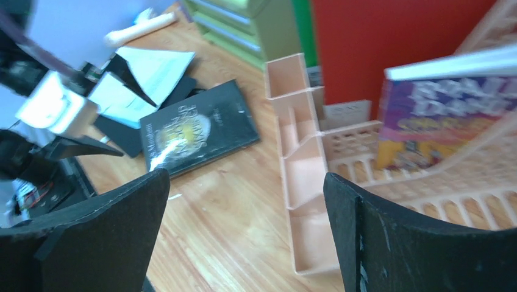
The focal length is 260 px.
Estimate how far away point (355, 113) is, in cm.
37.0
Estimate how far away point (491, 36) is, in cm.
23.1
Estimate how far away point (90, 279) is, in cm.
8.1
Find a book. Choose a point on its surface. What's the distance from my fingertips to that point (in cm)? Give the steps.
Where the fingertips would meet: pixel (245, 176), depth ≈ 14.9 cm
Book: pixel (196, 131), depth ≈ 49.6 cm
Forward = object depth − fingertip depth = 49.6 − 14.9 = 34.7 cm
Right of the fingertips ≈ -10.6 cm
Down from the fingertips ≈ -4.4 cm
Total distance = √(forward² + right² + down²) = √(34.7² + (-10.6)² + (-4.4)²) = 36.5 cm
